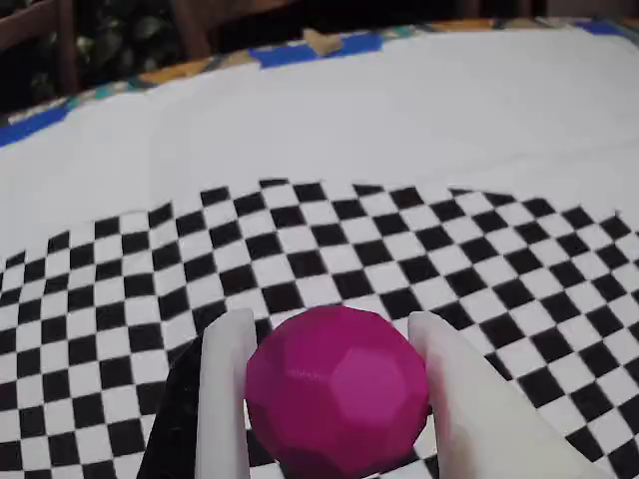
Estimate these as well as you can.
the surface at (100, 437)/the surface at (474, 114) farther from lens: The surface at (474, 114).
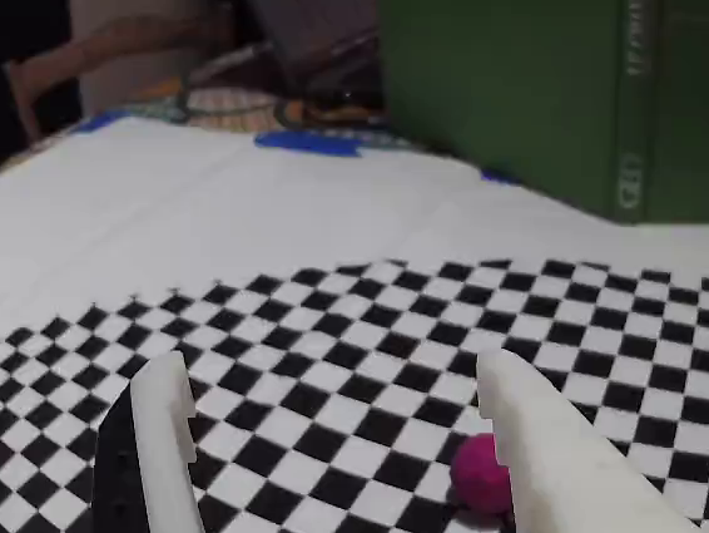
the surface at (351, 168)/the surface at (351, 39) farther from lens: The surface at (351, 39).
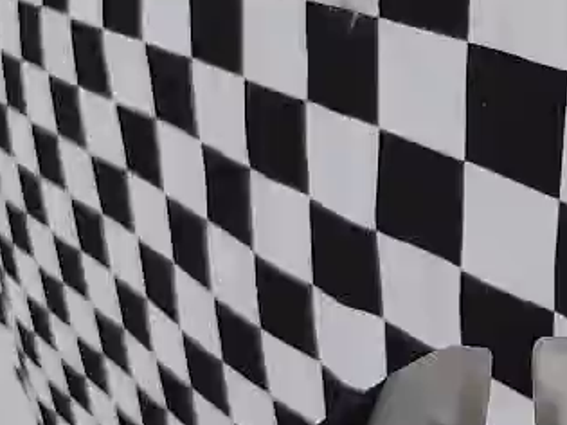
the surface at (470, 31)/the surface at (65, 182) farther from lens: The surface at (65, 182).
